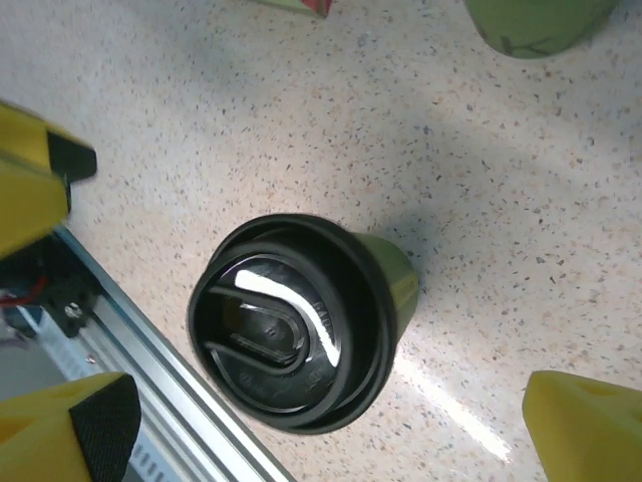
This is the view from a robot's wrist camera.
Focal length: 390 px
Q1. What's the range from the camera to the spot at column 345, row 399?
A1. Roughly 14.0 cm

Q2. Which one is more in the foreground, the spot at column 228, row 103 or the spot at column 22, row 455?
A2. The spot at column 22, row 455

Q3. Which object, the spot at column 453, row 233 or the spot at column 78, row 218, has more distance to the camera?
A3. The spot at column 78, row 218

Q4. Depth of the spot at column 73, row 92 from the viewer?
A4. Roughly 38.0 cm

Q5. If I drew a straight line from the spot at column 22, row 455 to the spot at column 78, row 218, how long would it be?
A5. Roughly 38.5 cm

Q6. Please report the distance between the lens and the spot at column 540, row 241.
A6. Roughly 21.0 cm

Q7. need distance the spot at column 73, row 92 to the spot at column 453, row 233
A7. Roughly 38.1 cm

